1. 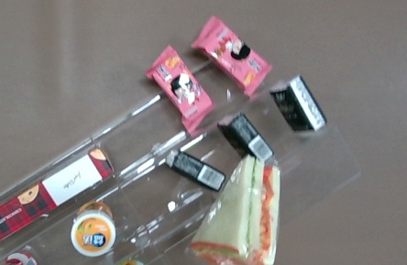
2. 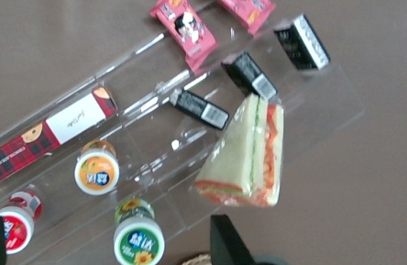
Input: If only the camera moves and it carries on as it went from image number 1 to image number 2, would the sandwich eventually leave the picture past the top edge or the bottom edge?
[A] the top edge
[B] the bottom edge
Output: [A] the top edge
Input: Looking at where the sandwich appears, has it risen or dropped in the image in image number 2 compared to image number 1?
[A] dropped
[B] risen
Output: [B] risen
